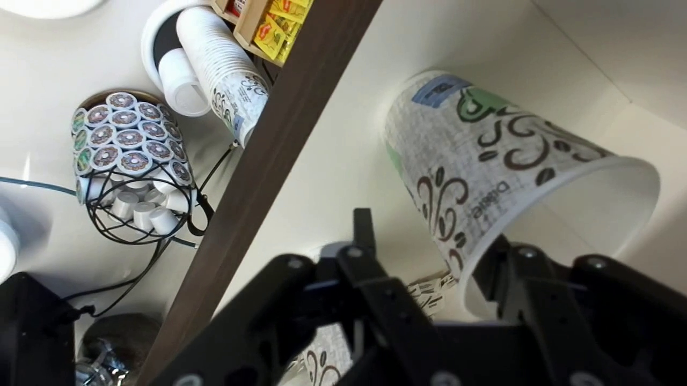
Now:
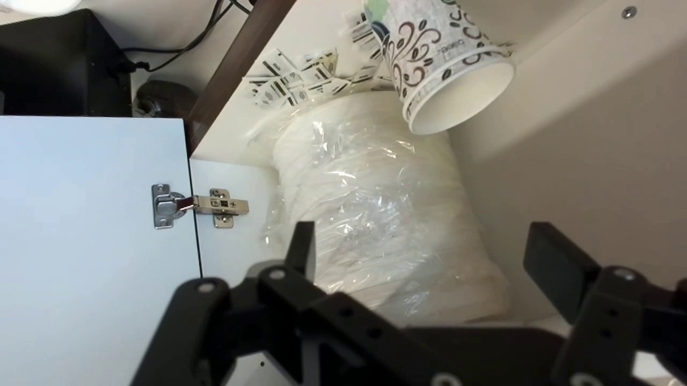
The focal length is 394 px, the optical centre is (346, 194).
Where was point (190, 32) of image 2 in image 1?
[140, 262]
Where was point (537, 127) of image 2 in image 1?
hidden
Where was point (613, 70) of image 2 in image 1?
hidden
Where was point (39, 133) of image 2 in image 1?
out of view
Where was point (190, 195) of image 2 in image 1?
out of view
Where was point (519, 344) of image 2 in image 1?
on the gripper
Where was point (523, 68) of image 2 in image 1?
hidden
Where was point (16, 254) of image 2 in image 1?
out of view
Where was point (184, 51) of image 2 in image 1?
[133, 283]
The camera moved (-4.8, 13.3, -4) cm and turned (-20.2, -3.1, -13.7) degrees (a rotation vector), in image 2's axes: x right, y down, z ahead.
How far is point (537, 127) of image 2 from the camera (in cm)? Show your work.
In image 1: hidden, so can't triangulate
Depth ≈ 48.1 cm
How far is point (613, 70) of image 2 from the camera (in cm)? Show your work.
In image 1: hidden, so can't triangulate
Depth ≈ 42.3 cm
